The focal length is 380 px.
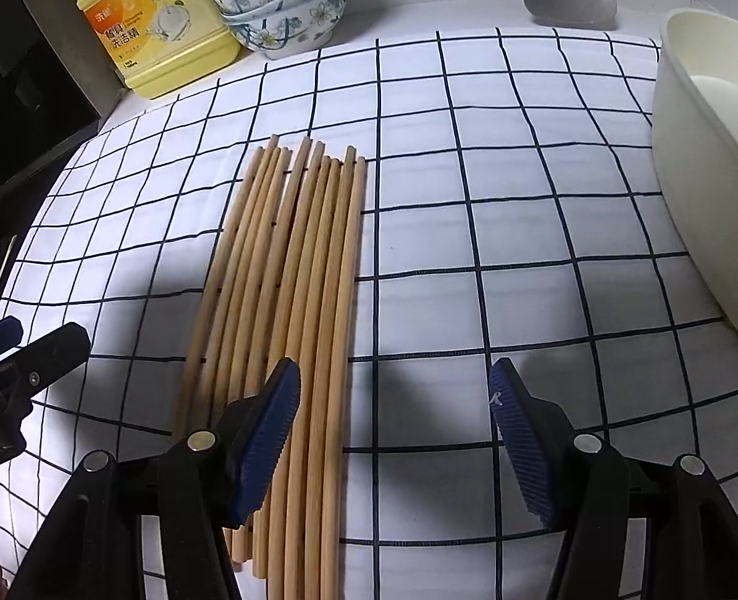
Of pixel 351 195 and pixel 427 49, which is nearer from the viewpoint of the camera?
pixel 351 195

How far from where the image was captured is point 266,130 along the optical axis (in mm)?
243

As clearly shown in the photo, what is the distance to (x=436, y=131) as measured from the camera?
0.21 meters

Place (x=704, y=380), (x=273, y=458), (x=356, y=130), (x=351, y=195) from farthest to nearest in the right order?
(x=356, y=130), (x=351, y=195), (x=704, y=380), (x=273, y=458)

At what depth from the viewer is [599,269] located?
154 millimetres

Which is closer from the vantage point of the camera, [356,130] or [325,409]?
[325,409]

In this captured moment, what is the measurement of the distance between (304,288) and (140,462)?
0.380 ft

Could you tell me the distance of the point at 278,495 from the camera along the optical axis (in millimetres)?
138

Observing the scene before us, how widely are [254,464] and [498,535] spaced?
3.86 inches

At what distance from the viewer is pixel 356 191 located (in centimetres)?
19.8

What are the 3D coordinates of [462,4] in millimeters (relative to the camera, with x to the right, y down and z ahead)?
(91, -302, 294)

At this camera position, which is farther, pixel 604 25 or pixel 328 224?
pixel 604 25

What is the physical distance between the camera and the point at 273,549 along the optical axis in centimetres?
12.9

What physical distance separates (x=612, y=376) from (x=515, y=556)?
8.3 centimetres

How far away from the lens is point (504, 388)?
0.339ft

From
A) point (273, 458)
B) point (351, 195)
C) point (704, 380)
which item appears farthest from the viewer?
point (351, 195)

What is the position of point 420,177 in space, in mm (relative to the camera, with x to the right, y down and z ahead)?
(28, -66, 196)

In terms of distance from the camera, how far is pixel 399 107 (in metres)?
0.22

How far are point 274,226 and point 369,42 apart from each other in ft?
0.56

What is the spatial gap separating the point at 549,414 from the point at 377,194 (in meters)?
0.15

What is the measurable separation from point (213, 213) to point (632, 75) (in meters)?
0.32

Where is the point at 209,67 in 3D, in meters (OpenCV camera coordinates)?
(-0.167, -0.232, 0.308)

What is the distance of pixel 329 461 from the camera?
0.462 feet
